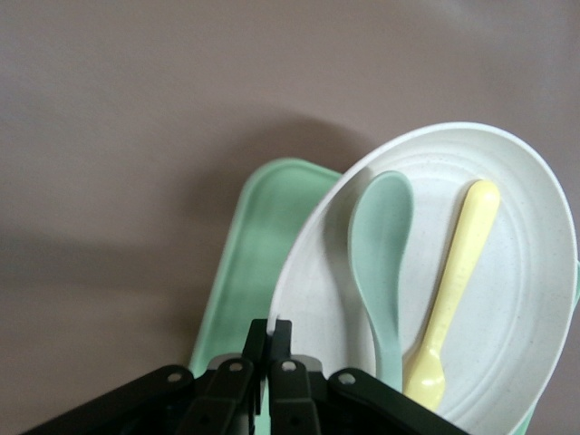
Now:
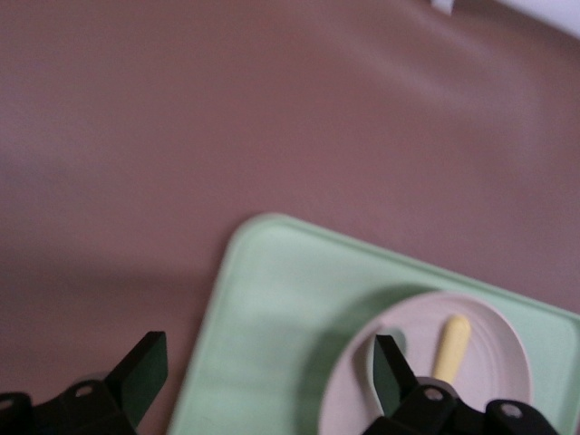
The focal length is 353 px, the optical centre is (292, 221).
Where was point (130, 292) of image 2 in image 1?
[134, 245]
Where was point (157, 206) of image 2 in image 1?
[159, 149]
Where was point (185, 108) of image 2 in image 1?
[185, 31]
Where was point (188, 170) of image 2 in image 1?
[193, 108]
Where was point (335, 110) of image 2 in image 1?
[355, 39]
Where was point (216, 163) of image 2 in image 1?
[223, 100]
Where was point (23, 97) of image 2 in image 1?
out of view
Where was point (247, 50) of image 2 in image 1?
out of view
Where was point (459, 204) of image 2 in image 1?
hidden
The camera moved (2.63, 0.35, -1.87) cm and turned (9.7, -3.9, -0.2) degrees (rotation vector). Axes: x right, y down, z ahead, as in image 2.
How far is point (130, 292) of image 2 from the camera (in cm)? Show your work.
In image 1: (134, 245)
Lens distortion: small
With the camera's turn undone = (134, 245) rotated by (-9.7, 3.9, 0.2) degrees = (158, 304)
Shift in x = 158 - 130 = 28 px
Pixels from centre = 158 - 292 = -134 px
Depth = (focal length * move right - pixels from centre * move ahead) / shift = (353 * 2.63 - (-134) * (-1.87)) / 28 = (928.39 - 250.58) / 28 = 677.81 / 28 = 24.2 cm
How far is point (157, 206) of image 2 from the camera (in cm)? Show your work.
In image 1: (159, 149)
Lens distortion: small
With the camera's turn undone = (159, 149) rotated by (-9.7, 3.9, 0.2) degrees = (188, 210)
Shift in x = 188 - 157 = 31 px
Pixels from centre = 188 - 292 = -104 px
Depth = (focal length * move right - pixels from centre * move ahead) / shift = (353 * 2.63 - (-104) * (-1.87)) / 31 = (928.39 - 194.48) / 31 = 733.91 / 31 = 23.7 cm
